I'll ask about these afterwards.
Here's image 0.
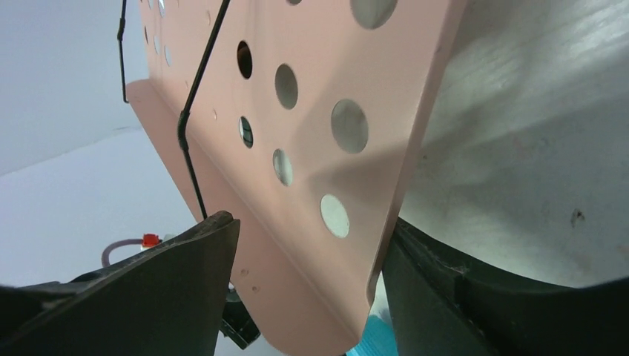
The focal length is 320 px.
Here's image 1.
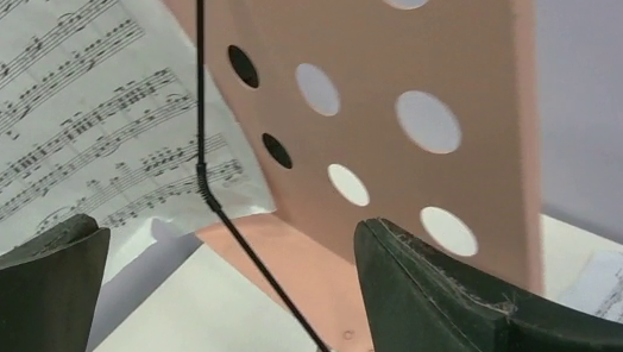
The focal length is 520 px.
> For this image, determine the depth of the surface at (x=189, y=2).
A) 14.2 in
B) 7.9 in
B
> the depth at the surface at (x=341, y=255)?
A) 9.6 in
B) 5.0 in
A
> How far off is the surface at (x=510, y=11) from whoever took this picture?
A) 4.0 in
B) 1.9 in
A
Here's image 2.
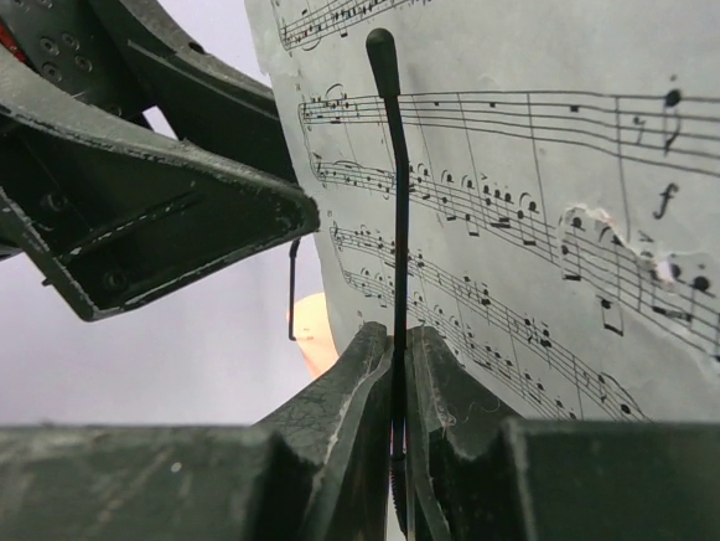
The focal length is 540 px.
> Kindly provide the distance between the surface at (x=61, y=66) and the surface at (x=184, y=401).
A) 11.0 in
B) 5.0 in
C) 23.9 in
C
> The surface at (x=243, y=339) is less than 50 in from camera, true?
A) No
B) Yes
B
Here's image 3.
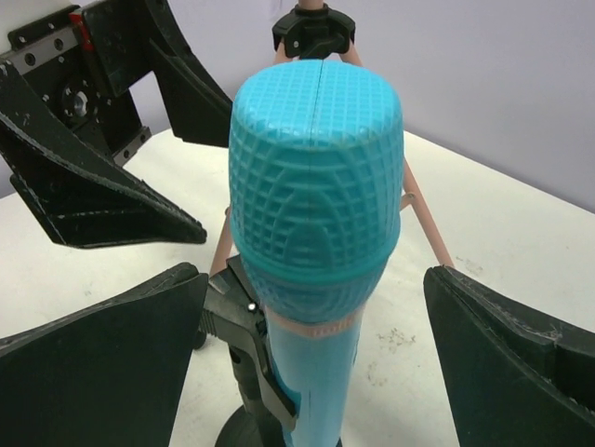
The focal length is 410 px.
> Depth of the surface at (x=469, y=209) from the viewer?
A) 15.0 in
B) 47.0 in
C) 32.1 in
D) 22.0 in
D
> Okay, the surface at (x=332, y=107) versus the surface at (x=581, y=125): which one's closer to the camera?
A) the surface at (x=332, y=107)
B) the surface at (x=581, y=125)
A
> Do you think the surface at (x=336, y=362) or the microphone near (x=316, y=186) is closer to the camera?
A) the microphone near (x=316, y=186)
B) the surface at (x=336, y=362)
A
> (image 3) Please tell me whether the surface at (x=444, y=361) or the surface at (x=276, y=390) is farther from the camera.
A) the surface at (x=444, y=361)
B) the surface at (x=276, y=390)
B
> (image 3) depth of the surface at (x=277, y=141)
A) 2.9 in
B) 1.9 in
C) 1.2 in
A
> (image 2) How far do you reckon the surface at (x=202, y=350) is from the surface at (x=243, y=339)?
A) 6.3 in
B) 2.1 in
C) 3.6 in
B
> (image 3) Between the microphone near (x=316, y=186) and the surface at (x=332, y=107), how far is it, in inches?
0.6 in
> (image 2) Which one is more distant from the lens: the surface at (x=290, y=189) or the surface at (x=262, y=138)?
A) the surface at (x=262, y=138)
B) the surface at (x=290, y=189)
A
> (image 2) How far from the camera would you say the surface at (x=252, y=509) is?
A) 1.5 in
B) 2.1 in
A
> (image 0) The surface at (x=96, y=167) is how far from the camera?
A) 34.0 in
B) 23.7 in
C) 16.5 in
A
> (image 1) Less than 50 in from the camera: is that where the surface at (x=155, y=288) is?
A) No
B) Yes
B
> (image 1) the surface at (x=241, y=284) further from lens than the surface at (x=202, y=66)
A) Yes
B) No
A
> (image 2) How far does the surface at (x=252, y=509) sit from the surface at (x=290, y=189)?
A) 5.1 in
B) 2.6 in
A
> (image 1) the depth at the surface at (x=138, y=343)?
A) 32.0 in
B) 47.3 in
A
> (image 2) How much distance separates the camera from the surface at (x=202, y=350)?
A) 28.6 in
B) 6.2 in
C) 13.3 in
A
